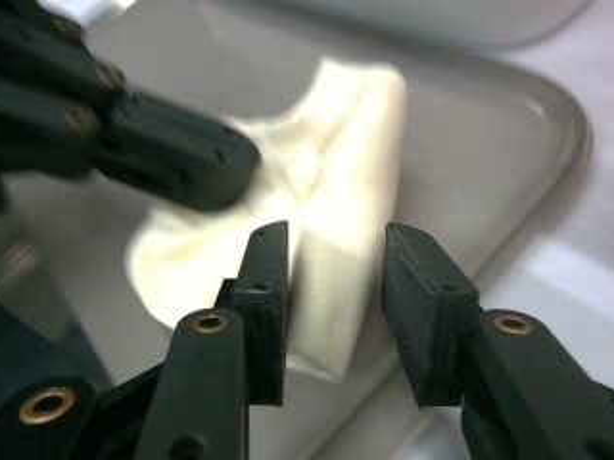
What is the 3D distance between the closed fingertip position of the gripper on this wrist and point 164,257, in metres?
0.046

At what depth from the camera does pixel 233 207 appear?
0.112 m

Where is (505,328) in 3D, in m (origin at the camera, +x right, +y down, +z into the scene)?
(0.032, 0.016, 0.067)

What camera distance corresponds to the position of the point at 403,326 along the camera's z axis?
0.081m

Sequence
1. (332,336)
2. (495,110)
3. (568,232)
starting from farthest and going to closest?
1. (495,110)
2. (568,232)
3. (332,336)

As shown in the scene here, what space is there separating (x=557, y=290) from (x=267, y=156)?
84 mm

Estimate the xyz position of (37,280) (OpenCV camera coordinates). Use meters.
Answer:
(-0.112, 0.021, 0.170)

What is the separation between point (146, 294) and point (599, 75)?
0.165 m

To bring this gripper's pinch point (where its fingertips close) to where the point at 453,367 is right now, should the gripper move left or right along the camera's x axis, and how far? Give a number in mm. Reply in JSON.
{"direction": "right", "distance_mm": 18}

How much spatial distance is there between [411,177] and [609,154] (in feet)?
0.192

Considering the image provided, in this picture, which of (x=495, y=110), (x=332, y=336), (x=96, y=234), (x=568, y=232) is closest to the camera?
(x=332, y=336)

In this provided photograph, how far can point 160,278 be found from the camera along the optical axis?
11.4 cm

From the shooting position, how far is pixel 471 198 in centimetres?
13.2

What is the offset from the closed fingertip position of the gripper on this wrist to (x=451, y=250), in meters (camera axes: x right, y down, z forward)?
(0.036, -0.002, 0.012)

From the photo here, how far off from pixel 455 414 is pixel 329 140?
75 millimetres

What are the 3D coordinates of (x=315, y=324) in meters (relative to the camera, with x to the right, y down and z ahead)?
(0.002, 0.021, 0.093)

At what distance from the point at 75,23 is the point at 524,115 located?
0.149 m

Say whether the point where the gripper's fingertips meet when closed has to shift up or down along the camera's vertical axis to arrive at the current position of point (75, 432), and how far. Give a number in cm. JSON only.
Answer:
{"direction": "down", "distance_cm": 1.6}

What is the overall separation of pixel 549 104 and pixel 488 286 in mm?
71

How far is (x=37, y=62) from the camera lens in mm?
113

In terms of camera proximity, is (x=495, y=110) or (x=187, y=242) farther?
(x=495, y=110)

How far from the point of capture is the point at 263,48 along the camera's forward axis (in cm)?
21.2

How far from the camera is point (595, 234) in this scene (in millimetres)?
116

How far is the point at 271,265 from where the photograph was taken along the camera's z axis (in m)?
0.078

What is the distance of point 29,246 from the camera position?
0.183 metres

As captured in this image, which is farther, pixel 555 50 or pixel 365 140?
pixel 555 50

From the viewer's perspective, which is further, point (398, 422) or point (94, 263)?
point (94, 263)
